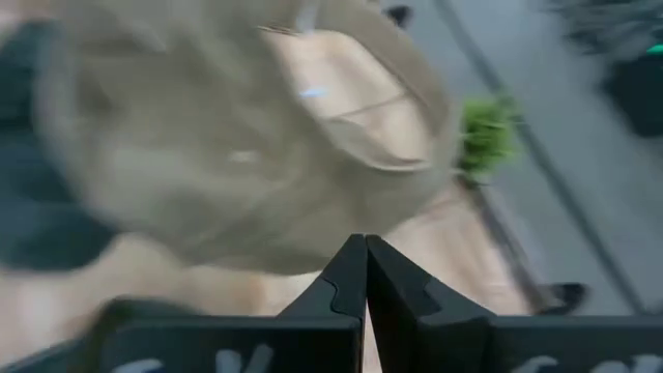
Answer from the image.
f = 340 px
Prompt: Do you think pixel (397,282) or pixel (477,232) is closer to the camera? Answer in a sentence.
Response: The nearer to the camera, of pixel (397,282) and pixel (477,232), is pixel (397,282).

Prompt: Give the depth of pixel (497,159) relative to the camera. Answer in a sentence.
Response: From the viewpoint of this photo, pixel (497,159) is 17.8 inches away.

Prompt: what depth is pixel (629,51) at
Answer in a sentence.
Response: Pixel (629,51) lies at roughly 94.0 inches from the camera.

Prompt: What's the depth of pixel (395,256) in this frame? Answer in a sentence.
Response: The picture puts pixel (395,256) at a depth of 3.4 inches.

